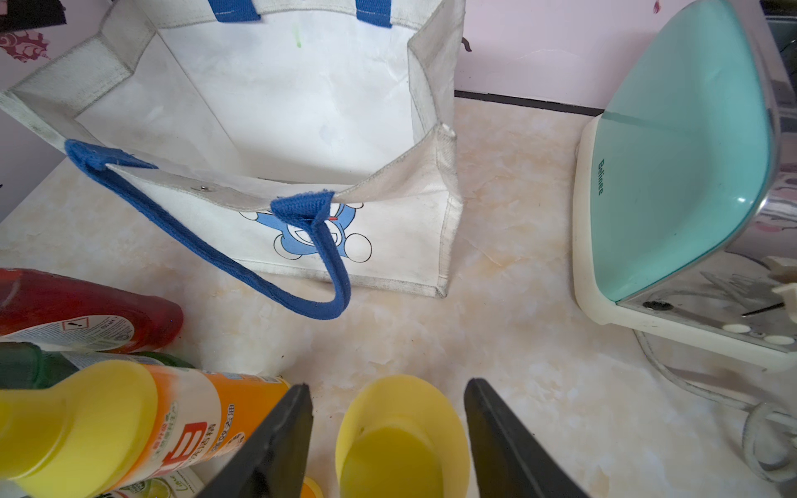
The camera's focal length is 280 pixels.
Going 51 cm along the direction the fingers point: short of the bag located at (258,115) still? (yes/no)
No
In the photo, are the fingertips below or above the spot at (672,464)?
Above
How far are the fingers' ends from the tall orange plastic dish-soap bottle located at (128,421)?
12.6 cm
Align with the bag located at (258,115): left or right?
Left
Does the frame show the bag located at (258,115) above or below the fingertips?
Above
